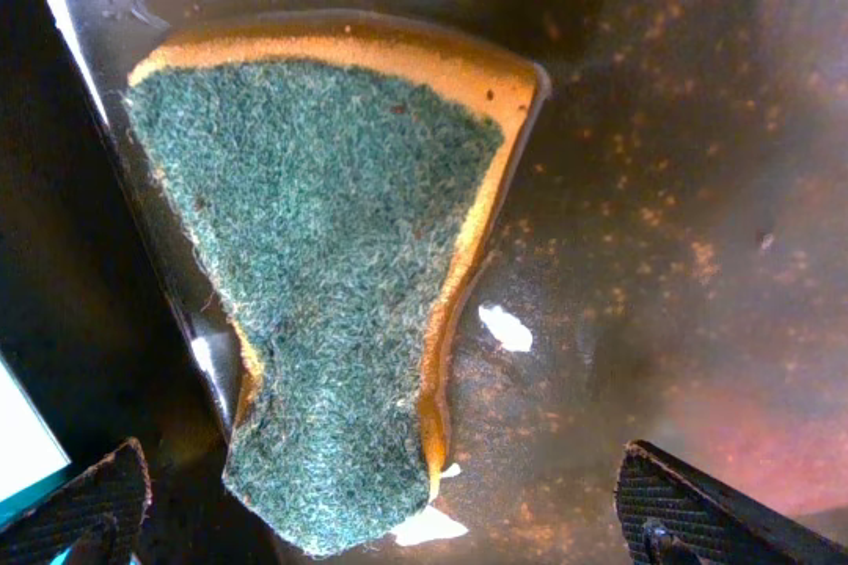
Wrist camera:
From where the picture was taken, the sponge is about 7.0 cm away.
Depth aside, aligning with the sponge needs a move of 0.7 cm left and 5.6 cm up.
